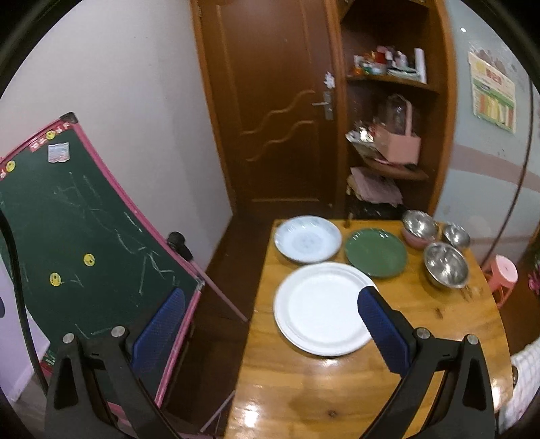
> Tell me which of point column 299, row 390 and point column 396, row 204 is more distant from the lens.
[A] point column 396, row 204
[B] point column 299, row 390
[A] point column 396, row 204
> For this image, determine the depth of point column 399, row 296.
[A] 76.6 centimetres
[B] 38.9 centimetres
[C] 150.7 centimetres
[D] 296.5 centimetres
[B] 38.9 centimetres
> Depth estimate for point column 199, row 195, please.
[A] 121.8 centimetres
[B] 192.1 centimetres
[A] 121.8 centimetres
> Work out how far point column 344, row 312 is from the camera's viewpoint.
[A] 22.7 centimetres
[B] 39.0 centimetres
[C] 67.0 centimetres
[B] 39.0 centimetres
